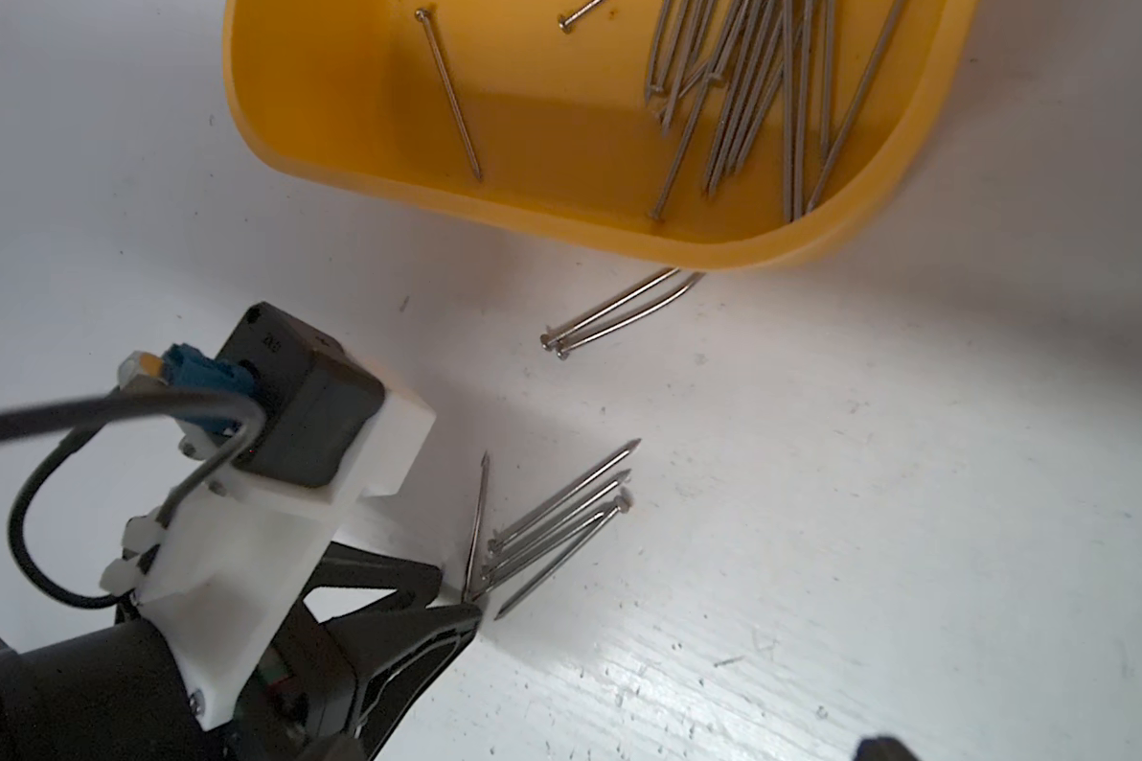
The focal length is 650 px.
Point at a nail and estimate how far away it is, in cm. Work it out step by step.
Location: (426, 18)
Endpoints: (421, 8), (482, 175)
Apparent size = √((482 - 421)² + (175 - 8)²) = 178 px
Actual size ≈ 7.4 cm
Depth = focal length × actual size / apparent size = 650 × 7.4 / 178 = 27.0 cm
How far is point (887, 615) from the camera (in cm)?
19.5
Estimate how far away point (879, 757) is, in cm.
8.9
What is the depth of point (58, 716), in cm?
13.7
